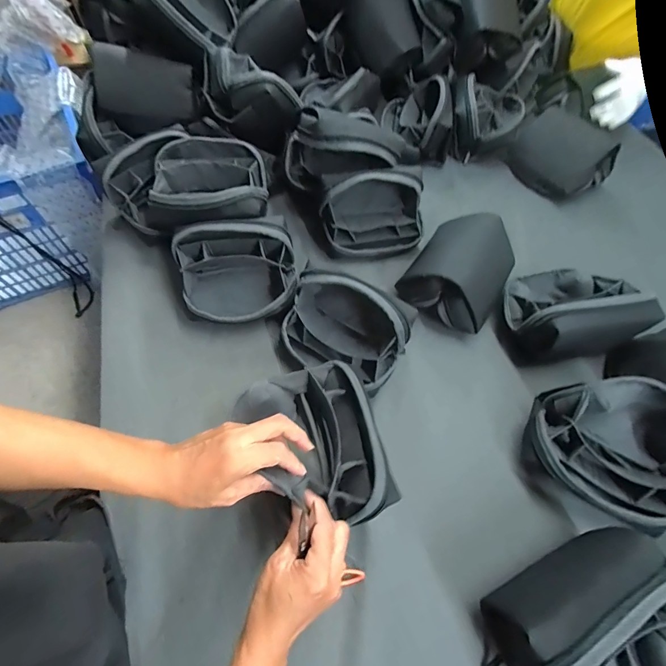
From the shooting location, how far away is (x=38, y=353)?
62.62 inches

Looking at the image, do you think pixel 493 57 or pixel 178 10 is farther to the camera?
pixel 493 57

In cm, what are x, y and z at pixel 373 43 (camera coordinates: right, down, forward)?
(8.6, -61.1, 74.9)

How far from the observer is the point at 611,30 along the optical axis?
0.865m

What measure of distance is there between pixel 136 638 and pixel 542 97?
125.9cm

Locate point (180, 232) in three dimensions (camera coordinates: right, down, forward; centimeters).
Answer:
(-21.7, -14.3, 50.4)

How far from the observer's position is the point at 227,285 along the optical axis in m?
0.560

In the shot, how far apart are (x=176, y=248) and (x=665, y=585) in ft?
2.129

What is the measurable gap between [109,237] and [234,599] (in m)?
0.604

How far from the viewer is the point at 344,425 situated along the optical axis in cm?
39.5

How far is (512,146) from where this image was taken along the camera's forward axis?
0.747m

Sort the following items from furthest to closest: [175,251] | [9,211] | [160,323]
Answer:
[9,211] > [160,323] > [175,251]

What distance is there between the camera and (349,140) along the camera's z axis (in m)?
0.510

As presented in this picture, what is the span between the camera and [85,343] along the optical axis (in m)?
1.608

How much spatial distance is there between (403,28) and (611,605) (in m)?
1.000

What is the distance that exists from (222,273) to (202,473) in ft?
1.132

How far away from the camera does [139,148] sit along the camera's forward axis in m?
0.569

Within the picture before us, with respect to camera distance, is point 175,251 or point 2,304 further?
point 2,304

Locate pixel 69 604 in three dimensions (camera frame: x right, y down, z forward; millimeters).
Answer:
(-161, 166, 217)

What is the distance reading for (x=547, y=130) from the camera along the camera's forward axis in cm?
70.2

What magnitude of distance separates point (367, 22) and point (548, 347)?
74.1 centimetres

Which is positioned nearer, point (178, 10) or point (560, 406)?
point (560, 406)

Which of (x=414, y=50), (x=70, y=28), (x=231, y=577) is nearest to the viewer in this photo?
(x=231, y=577)
